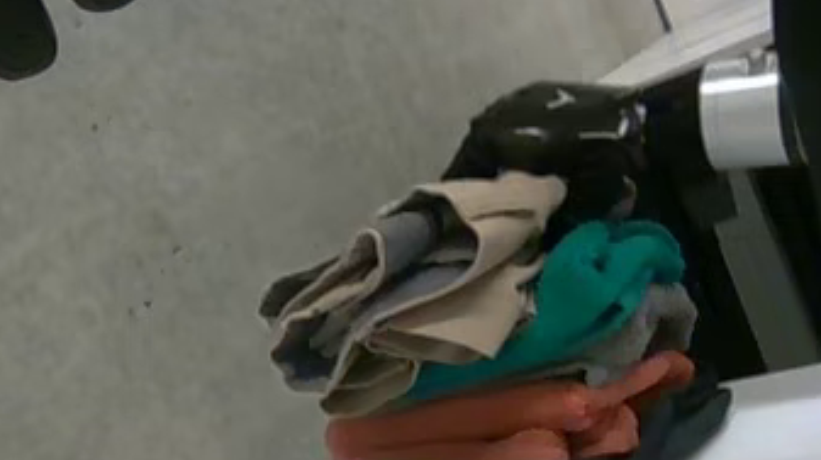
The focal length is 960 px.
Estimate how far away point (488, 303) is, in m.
0.521
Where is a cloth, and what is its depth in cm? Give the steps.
Location: (595, 276)
Opposite edges: (456, 391), (662, 227)
Size in the image = sqrt((662 - 456)^2 + (391 - 227)^2) = 263 px
True size ≈ 15.9 cm
Depth = focal length * true size / size in the image = 960 * 15.9 / 263 = 58.0 cm
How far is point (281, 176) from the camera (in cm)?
114.0
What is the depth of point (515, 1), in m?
1.834
